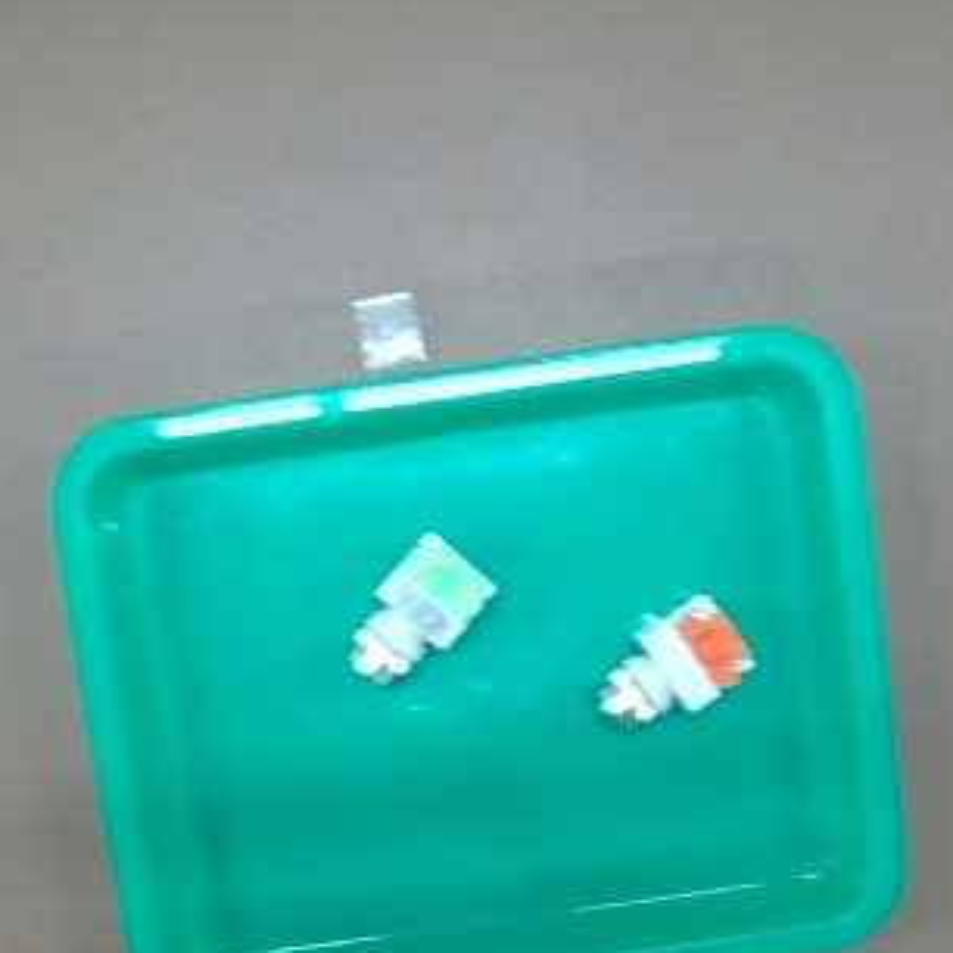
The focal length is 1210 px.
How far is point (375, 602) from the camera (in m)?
0.524
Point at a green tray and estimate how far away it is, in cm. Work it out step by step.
Location: (341, 845)
Edges: (90, 736), (880, 628)
Apparent size = sqrt((880 - 90)**2 + (736 - 628)**2) = 797 px
True size ~ 33.0 cm
Distance = focal length * true size / apparent size = 1210 * 33.0 / 797 = 50.1 cm
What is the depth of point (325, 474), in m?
0.520
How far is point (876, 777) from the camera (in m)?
0.504
